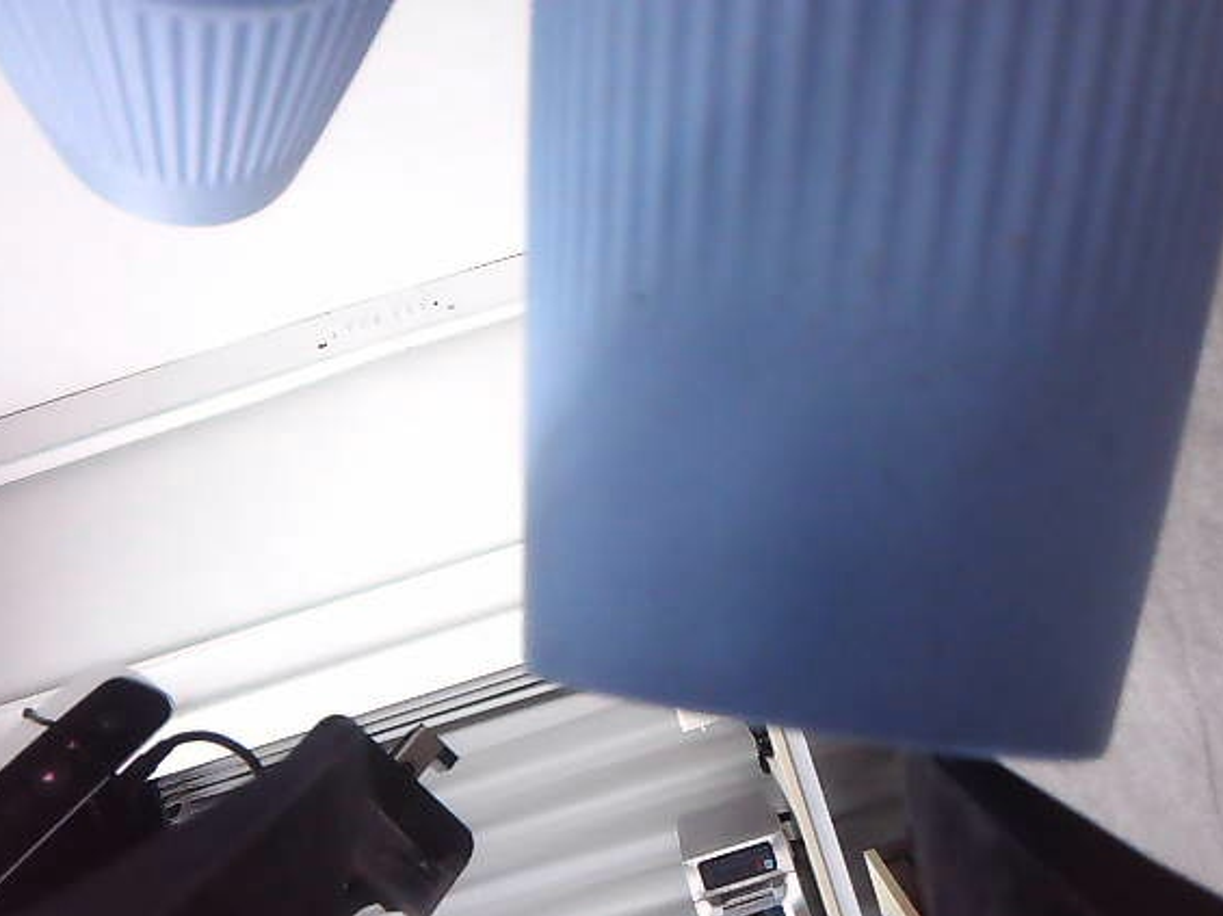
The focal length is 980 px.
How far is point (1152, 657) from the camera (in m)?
0.37
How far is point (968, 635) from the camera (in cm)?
9.0
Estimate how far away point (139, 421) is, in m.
2.10
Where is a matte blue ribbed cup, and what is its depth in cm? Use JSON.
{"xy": [873, 258], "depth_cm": 8.3}
